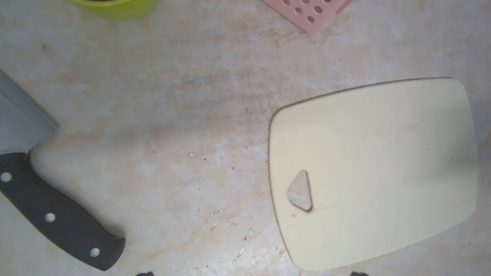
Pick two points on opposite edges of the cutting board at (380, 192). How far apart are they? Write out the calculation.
Physical size ≈ 19.6 cm
Edge pixels: (355, 89), (394, 250)
Size in pixels = √((394 - 355)² + (250 - 89)²) = 166 px
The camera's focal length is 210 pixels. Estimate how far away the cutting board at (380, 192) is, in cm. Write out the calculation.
Depth = focal length · physical size / size in pixels = 210 · 19.6 / 166 = 24.8 cm
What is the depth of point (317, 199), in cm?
24.1
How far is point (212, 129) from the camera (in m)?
0.217
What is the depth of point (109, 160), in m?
0.201
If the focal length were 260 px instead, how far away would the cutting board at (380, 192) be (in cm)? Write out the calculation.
Depth = focal length · physical size / size in pixels = 260 · 19.6 / 166 = 30.7 cm
